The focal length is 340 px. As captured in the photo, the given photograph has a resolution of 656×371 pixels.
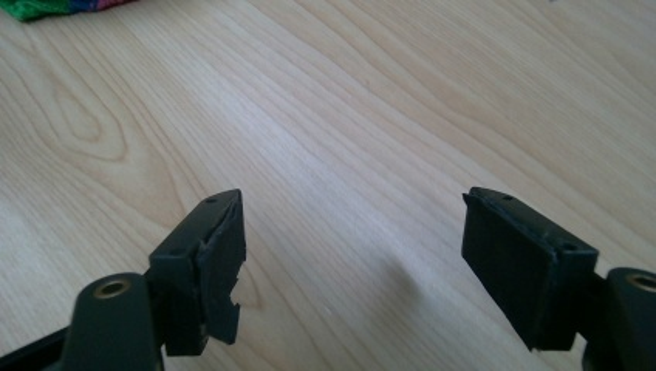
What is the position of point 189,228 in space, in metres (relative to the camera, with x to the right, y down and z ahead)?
(-0.030, 0.009, 0.072)

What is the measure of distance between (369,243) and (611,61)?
188mm

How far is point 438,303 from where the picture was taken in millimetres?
126

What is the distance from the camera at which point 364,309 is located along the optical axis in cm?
12.1

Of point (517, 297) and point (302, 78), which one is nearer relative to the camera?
point (517, 297)

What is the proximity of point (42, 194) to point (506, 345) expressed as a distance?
0.590ft

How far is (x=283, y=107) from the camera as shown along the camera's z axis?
0.152 metres

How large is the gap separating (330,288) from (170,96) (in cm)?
10.6

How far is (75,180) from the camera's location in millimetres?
126

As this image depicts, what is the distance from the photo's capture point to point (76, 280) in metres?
0.113

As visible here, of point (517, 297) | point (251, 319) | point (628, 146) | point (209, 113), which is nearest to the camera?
point (517, 297)

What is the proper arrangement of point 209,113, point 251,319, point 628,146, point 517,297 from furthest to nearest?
point 628,146
point 209,113
point 251,319
point 517,297

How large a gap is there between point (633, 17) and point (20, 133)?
338 millimetres

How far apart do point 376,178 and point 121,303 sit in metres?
0.106

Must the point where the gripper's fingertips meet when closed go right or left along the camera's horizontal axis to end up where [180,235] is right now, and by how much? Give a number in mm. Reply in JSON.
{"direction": "left", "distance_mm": 39}

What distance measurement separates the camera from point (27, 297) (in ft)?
0.358

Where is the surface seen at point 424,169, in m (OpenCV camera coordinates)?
(0.043, -0.007, 0.148)

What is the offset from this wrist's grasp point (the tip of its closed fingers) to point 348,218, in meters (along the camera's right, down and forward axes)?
(0.000, 0.007, 0.022)

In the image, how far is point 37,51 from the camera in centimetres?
14.7

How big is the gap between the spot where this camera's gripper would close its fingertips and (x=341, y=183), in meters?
0.029

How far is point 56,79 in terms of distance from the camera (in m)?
0.143

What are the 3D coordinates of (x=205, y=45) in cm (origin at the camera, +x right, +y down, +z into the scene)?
(-5.8, -6.7, 16.0)

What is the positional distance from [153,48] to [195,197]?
7.9 centimetres

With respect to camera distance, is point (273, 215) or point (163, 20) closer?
point (273, 215)

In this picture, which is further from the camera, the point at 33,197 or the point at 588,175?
the point at 588,175

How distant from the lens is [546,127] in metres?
0.167

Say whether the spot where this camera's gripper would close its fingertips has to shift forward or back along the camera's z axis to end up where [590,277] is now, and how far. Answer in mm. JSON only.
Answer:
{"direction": "back", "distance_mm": 48}
